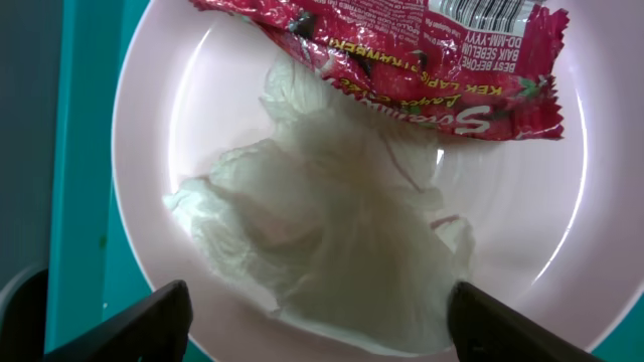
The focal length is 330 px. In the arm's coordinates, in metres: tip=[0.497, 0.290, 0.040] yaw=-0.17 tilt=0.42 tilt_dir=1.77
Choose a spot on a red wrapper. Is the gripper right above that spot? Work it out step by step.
Red wrapper: at (444, 61)
Spot straight below the gripper: (330, 270)
Offset right in the image ≈ 0.036 m
Offset up in the image ≈ 0.071 m
Image right, in the arm's axes = (cos(yaw), sin(yaw)) = (cos(-0.17), sin(-0.17)) = (0.986, -0.169)
Image up, in the arm's axes = (-sin(yaw), cos(yaw)) = (0.169, 0.986)
Move = offset right * image right + offset up * image up = 0.036 * (0.986, -0.169) + 0.071 * (0.169, 0.986) = (0.047, 0.064) m
New position = tip + move = (0.497, 0.290) + (0.047, 0.064) = (0.544, 0.354) m
Distance to move = sqrt(0.047^2 + 0.064^2) = 0.079 m
Lined up (within 0.02 m)? 0.079 >= 0.02, so no
